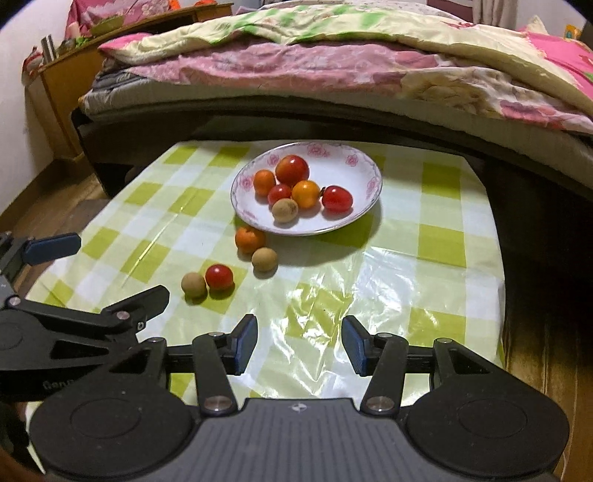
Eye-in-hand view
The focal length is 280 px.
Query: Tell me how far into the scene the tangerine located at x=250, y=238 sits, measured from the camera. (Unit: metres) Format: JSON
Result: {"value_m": 0.286}
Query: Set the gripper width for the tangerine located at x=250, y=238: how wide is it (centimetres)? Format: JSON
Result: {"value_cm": 3.4}
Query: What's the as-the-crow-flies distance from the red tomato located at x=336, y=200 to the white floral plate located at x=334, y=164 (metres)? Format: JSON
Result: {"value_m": 0.092}
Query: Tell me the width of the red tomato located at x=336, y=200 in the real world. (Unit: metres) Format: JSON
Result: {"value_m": 0.035}
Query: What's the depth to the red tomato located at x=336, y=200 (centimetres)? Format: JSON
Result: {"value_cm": 30.0}
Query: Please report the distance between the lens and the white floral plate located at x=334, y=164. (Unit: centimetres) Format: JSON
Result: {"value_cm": 36.6}
